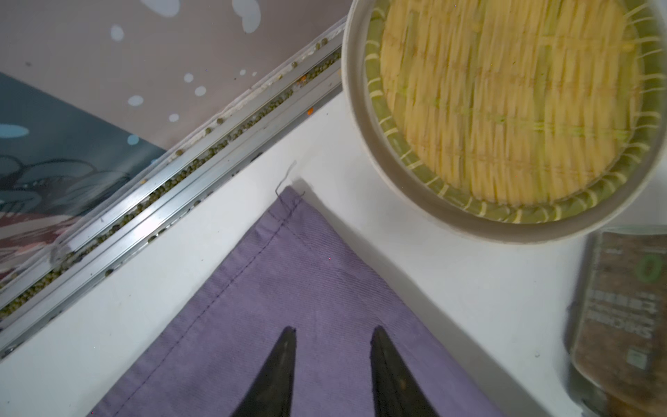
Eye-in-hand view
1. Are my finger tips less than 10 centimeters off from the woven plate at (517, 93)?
no
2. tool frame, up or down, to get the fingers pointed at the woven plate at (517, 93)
up
